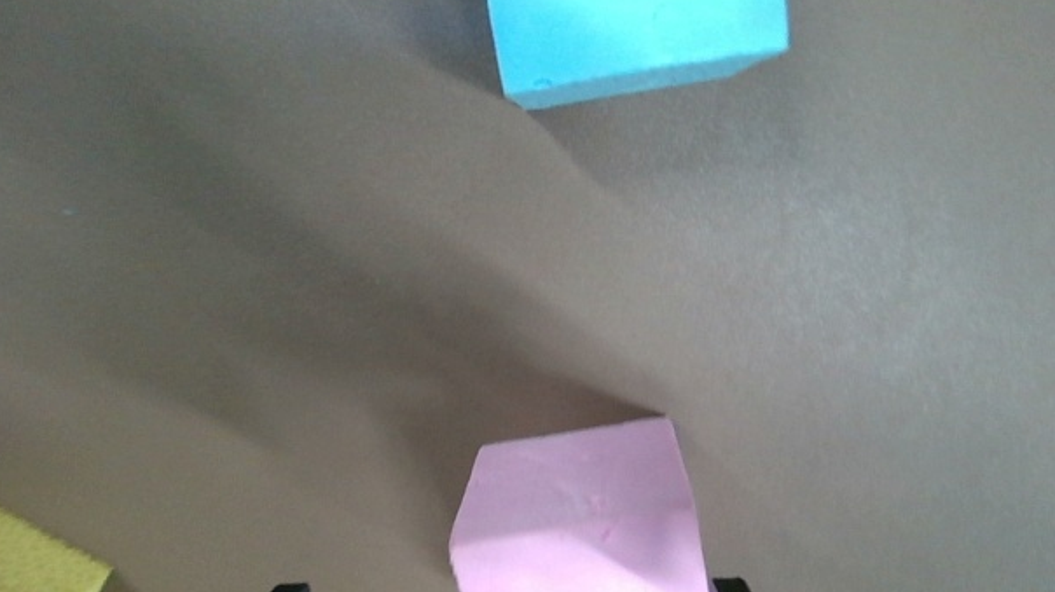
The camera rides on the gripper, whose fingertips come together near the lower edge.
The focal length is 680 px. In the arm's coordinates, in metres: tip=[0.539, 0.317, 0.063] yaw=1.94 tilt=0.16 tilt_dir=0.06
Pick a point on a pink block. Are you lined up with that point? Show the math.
Pink block: pixel (580, 568)
Spot straight below the gripper: (516, 570)
Error right in the picture ≈ 0.016 m
Error up in the picture ≈ 0.000 m
Picture right, in the arm's axes = (cos(yaw), sin(yaw)) = (cos(1.94), sin(1.94)) = (-0.361, 0.933)
Picture up, in the arm's axes = (-sin(yaw), cos(yaw)) = (-0.933, -0.361)
Move = error right × picture right + error up × picture up = 0.016 × (-0.361, 0.933) + 0.000 × (-0.933, -0.361) = (-0.006, 0.015) m
Target = tip + move = (0.539, 0.317) + (-0.006, 0.015) = (0.533, 0.332) m
Length of the move = √((-0.006)² + 0.015²) = 0.016 m
Lined up (within 0.02 m)? 0.016 < 0.02, so yes
